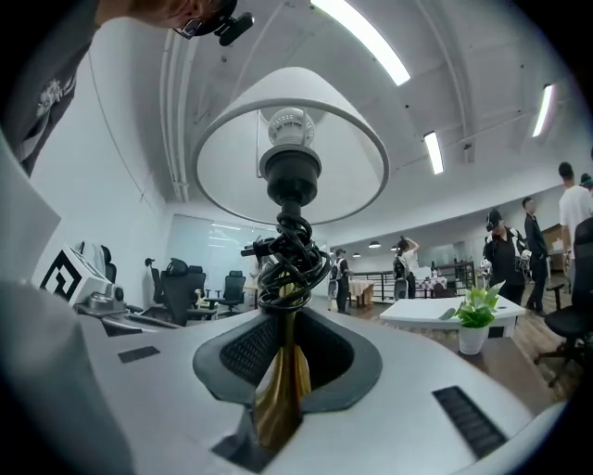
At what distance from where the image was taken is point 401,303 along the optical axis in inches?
38.63

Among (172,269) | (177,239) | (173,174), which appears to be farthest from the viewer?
(177,239)

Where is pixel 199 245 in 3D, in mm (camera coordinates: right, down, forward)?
(-2446, 208, 3164)

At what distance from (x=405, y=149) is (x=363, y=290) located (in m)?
3.626

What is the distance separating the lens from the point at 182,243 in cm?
292.8

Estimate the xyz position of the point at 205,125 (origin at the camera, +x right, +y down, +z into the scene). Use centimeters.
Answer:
(-179.2, -221.0, 205.0)

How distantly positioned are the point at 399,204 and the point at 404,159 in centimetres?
140.7

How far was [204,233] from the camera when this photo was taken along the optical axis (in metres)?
3.276

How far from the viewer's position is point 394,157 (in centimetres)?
272.1

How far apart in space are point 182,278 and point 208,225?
2523 millimetres

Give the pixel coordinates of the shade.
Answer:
(232, 157)

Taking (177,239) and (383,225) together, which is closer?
(177,239)

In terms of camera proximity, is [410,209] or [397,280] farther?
[410,209]

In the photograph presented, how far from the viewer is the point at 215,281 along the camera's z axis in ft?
10.510

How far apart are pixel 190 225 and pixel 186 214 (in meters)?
0.315

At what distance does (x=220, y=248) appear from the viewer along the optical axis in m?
3.446

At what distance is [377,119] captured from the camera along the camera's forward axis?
1.918 meters

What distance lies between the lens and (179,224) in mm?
2942
